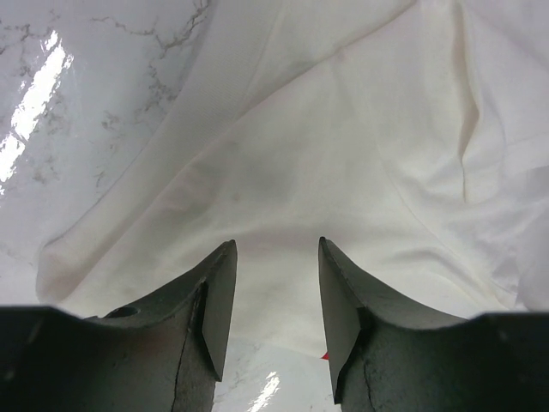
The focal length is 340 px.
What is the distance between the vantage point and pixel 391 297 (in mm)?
85

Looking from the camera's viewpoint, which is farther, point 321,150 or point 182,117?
point 321,150

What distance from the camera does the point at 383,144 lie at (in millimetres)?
193

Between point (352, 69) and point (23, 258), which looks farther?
point (352, 69)

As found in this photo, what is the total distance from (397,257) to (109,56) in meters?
0.206

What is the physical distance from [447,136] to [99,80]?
0.193 metres

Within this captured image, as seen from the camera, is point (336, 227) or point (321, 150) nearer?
point (321, 150)

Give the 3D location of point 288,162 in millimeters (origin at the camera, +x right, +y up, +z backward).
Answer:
(5, 23, -172)

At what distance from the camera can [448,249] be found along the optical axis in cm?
25.4

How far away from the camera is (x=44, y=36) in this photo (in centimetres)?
11.6

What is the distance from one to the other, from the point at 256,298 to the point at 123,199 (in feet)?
0.307

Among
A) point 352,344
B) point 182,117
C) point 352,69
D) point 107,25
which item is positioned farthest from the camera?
point 352,69

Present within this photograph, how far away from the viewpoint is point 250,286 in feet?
0.631

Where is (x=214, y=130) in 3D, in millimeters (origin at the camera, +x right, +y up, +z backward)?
(-29, 35, -152)

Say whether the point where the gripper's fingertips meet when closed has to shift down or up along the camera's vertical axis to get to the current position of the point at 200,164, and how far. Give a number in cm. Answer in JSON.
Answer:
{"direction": "up", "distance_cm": 3.8}

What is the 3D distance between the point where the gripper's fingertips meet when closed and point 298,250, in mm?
49

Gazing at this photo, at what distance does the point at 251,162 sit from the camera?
0.539ft

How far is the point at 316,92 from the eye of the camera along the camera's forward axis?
0.538 ft

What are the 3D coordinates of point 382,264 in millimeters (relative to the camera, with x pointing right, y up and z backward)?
(71, -39, -231)

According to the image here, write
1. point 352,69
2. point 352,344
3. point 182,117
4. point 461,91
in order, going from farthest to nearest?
1. point 461,91
2. point 352,69
3. point 182,117
4. point 352,344

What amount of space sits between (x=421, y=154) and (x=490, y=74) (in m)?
0.064

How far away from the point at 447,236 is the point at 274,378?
16.1 centimetres

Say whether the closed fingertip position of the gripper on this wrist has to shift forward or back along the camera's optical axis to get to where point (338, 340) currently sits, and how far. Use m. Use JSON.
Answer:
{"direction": "back", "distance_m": 0.050}

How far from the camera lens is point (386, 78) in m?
0.177

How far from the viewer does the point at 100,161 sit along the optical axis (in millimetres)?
138

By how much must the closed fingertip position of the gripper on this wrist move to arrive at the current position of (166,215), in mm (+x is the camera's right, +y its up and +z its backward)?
(-51, 15, -8)

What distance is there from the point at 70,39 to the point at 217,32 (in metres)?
0.054
